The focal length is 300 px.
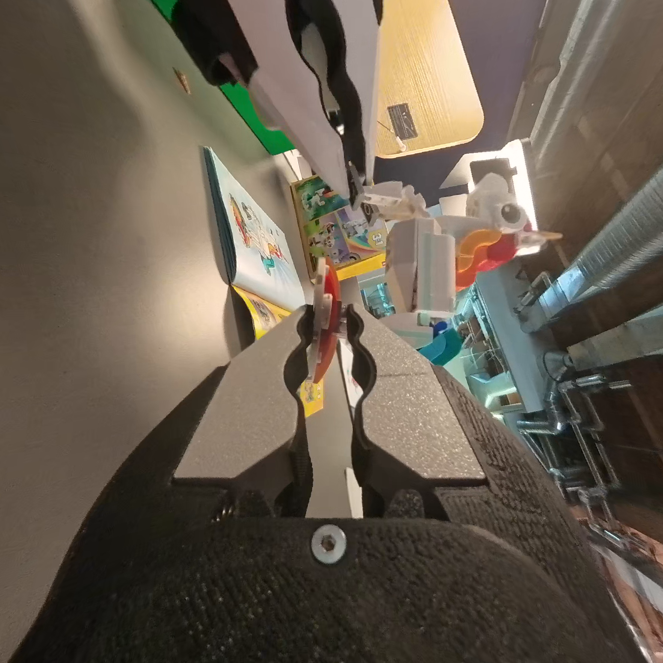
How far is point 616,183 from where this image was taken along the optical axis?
2.80m

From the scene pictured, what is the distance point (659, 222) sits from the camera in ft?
6.66

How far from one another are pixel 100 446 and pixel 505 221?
8.30 inches

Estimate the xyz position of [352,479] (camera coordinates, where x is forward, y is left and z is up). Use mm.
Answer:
(422, -29, -209)

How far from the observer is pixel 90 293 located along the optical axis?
0.409 ft

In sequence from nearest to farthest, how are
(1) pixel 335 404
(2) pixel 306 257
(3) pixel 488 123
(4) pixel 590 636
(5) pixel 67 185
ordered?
(4) pixel 590 636 → (5) pixel 67 185 → (1) pixel 335 404 → (2) pixel 306 257 → (3) pixel 488 123

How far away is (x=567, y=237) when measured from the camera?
365.3cm

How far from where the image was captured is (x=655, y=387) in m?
3.19

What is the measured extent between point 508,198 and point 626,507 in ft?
17.61

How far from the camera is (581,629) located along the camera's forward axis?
1.63 inches

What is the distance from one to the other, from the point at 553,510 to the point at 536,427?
18.650ft

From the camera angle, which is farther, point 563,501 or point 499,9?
point 499,9

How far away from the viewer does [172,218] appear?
192 mm

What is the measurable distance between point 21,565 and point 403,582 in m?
0.11

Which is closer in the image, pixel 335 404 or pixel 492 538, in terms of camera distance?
pixel 492 538

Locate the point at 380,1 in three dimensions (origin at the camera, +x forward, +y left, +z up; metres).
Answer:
(0.131, -0.021, 0.141)

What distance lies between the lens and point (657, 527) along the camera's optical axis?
3149 millimetres

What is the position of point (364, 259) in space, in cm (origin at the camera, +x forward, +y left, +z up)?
(48.5, -5.2, 11.5)

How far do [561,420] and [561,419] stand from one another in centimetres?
2.0

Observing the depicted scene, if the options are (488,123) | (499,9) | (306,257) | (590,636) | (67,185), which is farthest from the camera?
(488,123)

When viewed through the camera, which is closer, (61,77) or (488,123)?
(61,77)

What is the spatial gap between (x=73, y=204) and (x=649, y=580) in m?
5.00

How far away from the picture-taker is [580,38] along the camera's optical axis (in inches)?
87.59
